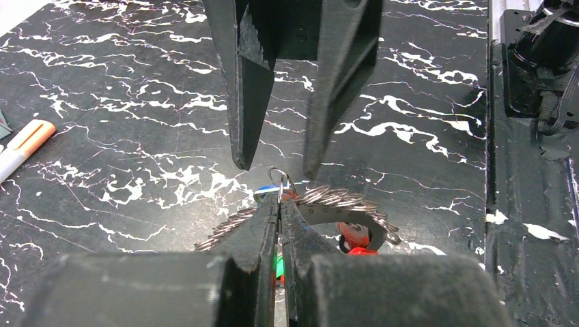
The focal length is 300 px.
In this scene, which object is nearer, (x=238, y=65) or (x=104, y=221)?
(x=238, y=65)

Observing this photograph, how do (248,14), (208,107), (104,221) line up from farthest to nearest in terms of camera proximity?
(208,107)
(104,221)
(248,14)

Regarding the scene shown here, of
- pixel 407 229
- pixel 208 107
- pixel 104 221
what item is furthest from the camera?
pixel 208 107

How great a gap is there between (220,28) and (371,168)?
0.667ft

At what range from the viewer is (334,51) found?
0.391 feet

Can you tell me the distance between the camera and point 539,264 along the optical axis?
0.764 ft

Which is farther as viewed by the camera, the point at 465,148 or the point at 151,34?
the point at 151,34

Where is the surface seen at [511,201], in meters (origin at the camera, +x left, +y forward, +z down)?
(-0.205, 0.263, 0.032)

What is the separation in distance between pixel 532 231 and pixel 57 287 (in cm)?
32.3

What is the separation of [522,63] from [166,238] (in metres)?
0.434

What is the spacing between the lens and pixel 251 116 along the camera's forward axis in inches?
5.81

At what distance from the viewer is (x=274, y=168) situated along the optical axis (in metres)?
0.291

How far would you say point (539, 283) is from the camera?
0.226m

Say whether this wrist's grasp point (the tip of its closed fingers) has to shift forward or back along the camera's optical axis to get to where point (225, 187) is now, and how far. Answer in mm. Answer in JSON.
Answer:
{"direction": "forward", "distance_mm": 137}

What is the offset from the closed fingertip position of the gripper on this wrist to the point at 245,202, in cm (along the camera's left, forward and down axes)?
(3.4, 12.7, 1.6)

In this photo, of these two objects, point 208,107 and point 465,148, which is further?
point 208,107

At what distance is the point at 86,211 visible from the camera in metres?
0.282

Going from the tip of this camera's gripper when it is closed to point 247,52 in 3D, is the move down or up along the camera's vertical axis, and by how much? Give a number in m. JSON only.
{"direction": "up", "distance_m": 0.070}

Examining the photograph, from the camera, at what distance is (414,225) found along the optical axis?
0.253 m

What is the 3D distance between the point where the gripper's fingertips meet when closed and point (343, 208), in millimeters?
34

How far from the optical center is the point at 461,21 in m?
0.409

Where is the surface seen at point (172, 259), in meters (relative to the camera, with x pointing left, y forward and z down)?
(0.013, 0.033, 0.010)

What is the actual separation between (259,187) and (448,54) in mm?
298

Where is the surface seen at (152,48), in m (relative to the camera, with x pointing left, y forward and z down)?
(0.188, 0.420, -0.170)

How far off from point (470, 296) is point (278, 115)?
312mm

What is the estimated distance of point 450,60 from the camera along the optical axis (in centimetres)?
36.5

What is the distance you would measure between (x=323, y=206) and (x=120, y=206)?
0.725 ft
